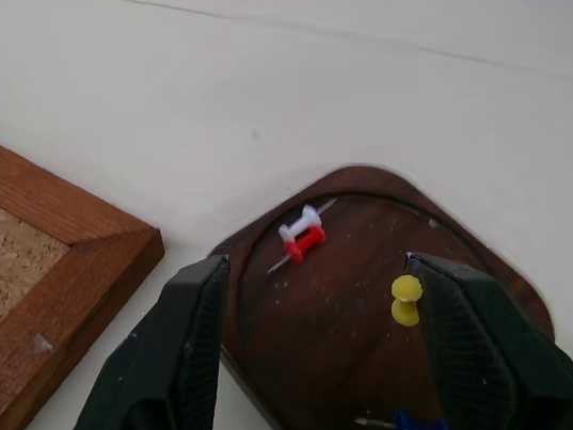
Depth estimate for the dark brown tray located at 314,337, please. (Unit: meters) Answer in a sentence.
In this image, the depth of the dark brown tray located at 314,337 is roughly 0.125 meters.
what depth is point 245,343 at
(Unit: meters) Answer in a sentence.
From the viewpoint of this photo, point 245,343 is 0.121 meters away.
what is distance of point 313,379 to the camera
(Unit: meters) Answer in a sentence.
The range from the camera to point 313,379 is 0.117 meters.
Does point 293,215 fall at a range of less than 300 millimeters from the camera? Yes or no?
Yes.
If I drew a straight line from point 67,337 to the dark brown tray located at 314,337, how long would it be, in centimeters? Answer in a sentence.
distance from point 67,337 to the dark brown tray located at 314,337 is roughly 6.8 centimeters
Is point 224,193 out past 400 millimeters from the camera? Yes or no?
No.
